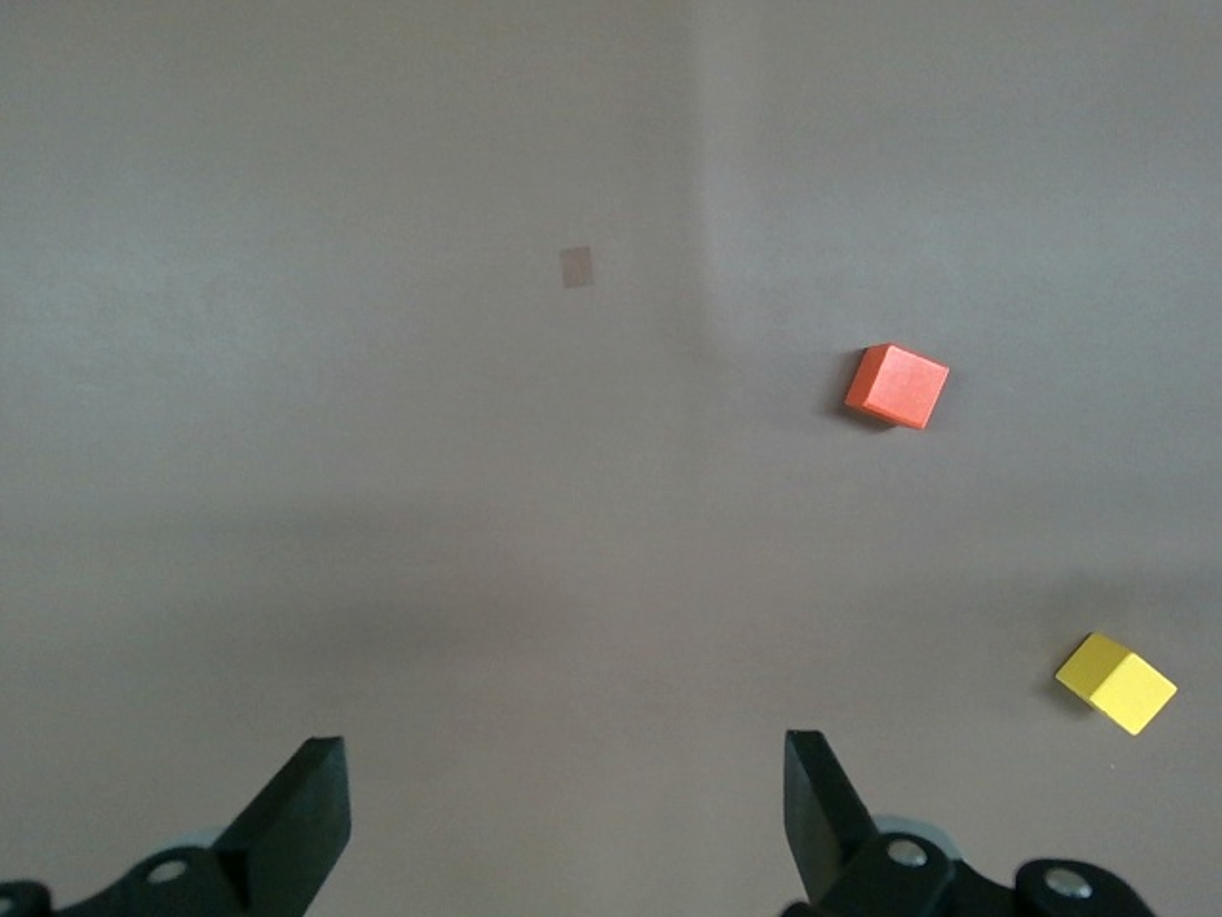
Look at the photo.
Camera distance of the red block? I'd estimate 54.1 cm.
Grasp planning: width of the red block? Something like 6.2 cm.
